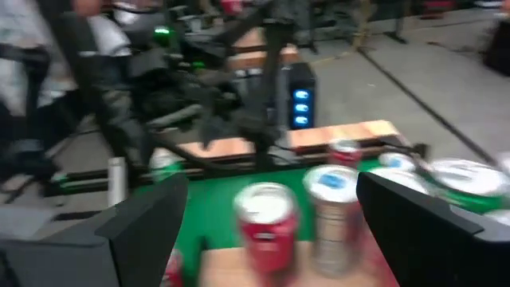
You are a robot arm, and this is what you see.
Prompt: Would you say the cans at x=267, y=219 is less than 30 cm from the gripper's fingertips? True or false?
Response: True

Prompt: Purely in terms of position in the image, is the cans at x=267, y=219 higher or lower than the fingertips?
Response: Lower

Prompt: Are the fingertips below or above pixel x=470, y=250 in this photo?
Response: Above

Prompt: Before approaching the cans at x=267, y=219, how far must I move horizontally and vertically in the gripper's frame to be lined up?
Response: Right by 0.3 cm, then down by 9.8 cm

